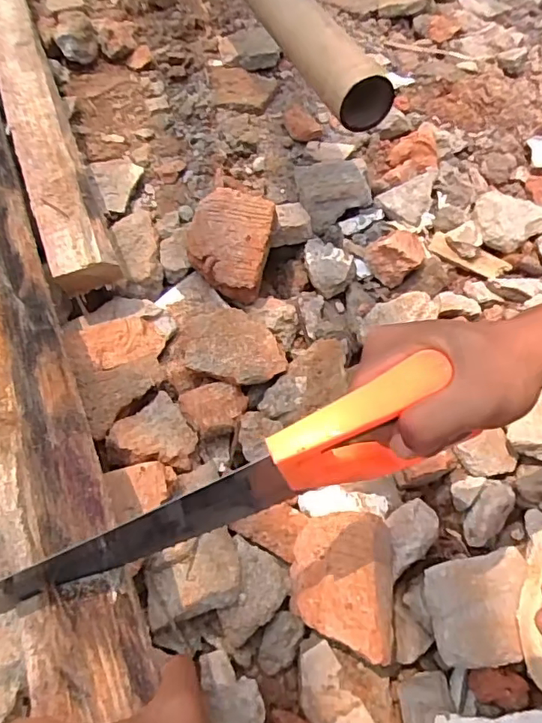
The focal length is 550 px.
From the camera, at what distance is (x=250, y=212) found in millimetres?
535

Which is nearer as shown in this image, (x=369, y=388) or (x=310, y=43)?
(x=369, y=388)

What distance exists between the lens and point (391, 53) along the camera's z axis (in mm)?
792

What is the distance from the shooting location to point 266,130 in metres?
0.67

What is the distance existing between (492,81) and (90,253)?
62.0 centimetres

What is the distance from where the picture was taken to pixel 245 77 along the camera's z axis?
70.1cm

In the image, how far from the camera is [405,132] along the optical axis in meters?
0.69

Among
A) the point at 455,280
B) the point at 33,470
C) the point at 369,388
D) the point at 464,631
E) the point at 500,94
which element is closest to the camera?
the point at 369,388

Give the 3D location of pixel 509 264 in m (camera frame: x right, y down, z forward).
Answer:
(0.268, -0.110, 0.616)

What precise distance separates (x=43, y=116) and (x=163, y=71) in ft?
0.72

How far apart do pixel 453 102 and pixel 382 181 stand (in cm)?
20.5

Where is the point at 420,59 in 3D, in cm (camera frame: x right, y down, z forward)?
(21.9, -44.4, 78.2)

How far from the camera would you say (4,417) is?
37.7 cm

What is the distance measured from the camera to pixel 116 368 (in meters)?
0.49

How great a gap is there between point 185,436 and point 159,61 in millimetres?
536

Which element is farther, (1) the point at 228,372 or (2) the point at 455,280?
(2) the point at 455,280

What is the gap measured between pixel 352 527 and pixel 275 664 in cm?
13.0

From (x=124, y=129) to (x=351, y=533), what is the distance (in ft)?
1.76

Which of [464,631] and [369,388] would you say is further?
[464,631]

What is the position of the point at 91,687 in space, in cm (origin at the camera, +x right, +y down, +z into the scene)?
(-9.5, 17.1, 29.7)

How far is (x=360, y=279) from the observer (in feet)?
1.92

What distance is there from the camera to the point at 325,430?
27.4 centimetres

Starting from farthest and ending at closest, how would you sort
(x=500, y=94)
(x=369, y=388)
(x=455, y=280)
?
(x=500, y=94) → (x=455, y=280) → (x=369, y=388)
